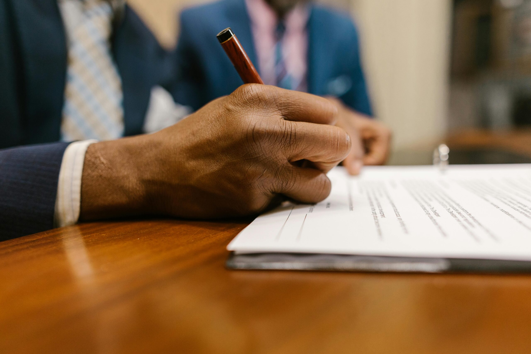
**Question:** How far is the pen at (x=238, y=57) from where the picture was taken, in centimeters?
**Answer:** 20.7 cm.

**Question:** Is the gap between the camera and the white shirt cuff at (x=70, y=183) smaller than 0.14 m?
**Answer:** No.

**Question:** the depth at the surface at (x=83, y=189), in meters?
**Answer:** 0.223 m.

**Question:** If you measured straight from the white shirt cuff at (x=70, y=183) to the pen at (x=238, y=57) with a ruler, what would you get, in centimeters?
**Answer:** 12.5 cm.

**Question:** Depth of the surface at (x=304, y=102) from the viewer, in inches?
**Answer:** 8.1 in.

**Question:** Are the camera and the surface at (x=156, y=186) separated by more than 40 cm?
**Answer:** No.

